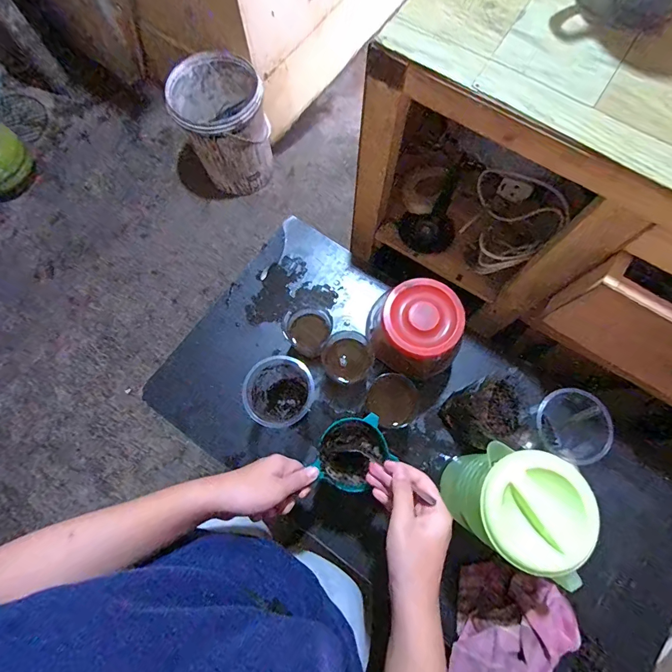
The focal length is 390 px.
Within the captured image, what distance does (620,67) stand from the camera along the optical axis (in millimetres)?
386

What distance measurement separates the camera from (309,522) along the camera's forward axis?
606 mm

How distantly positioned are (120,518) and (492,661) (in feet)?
1.467

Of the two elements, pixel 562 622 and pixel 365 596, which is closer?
pixel 562 622

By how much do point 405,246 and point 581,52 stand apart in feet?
1.152

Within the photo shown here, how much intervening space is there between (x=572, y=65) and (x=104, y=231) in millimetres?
1610

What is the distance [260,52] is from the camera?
1280 mm

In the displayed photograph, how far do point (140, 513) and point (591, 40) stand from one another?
25.41 inches

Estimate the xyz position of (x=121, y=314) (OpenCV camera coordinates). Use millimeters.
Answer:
(-802, -79, 1449)

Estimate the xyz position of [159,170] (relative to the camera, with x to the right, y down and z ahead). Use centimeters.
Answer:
(-72.3, -67.9, 159.2)

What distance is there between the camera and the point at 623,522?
1.825 feet

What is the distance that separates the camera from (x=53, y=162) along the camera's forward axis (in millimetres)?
1533

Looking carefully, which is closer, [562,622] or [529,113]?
[529,113]

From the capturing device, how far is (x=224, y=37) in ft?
5.314

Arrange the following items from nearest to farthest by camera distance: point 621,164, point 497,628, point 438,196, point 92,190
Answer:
point 621,164
point 497,628
point 438,196
point 92,190

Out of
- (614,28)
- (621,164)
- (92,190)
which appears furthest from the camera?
(92,190)

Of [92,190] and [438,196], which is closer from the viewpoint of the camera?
[438,196]

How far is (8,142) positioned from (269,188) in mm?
952

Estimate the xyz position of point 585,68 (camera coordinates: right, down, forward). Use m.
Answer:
(0.249, -0.267, 0.387)

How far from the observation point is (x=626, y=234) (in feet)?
1.359

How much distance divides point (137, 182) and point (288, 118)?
667 millimetres

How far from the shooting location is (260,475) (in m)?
0.418

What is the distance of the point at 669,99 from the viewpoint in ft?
1.232
